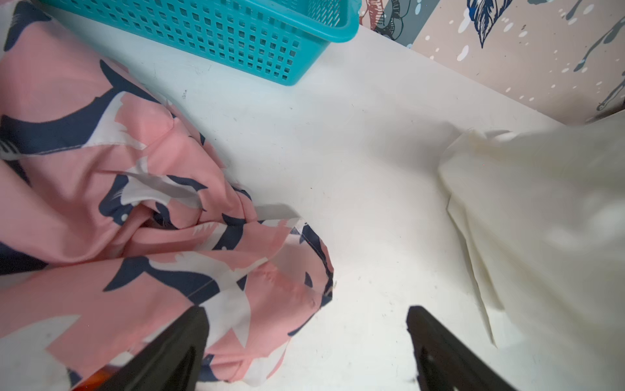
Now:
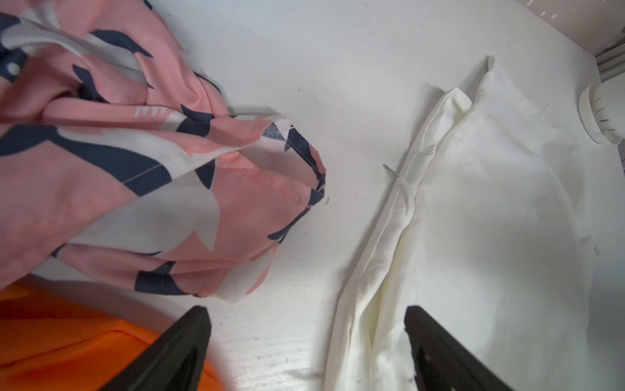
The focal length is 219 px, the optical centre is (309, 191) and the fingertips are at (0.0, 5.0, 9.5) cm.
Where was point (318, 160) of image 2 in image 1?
[327, 256]
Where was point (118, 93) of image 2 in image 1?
[184, 221]
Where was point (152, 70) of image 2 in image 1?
[207, 197]
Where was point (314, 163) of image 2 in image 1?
[324, 257]
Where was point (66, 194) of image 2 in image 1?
[151, 310]
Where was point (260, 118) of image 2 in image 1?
[282, 224]
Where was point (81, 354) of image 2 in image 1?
out of view
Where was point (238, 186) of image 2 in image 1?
[265, 288]
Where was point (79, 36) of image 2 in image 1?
[159, 175]
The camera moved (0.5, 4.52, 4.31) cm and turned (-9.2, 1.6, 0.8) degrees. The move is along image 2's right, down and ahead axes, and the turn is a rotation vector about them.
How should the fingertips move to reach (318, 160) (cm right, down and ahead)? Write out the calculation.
In image 1: (327, 256)
Lens distortion: small, but non-square pixels can throw off triangulation
Depth: about 18.6 cm
Right of the camera = (x - centre x) * depth / focal length = (318 - 309) * 18.6 / 219 = 0.8 cm
Down from the camera = (y - centre y) * depth / focal length = (160 - 191) * 18.6 / 219 = -2.6 cm
From the fingertips = (right, down, depth) - fingertips = (0.8, -2.6, 18.6) - (0.0, 5.0, 9.5) = (0.8, -7.6, 9.1) cm
Would closing now pinch that exact spot? no
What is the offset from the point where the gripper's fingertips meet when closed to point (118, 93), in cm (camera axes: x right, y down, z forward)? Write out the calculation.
In image 1: (184, 221)
Lens distortion: small, but non-square pixels can throw off triangulation
Depth: about 12.2 cm
Right of the camera: about -10.7 cm
Down from the camera: about -5.1 cm
From the fingertips = (right, down, depth) - fingertips = (-10.7, -5.1, 12.2) - (0.0, 5.0, 9.5) = (-10.7, -10.1, 2.7) cm
Would closing now pinch that exact spot? no
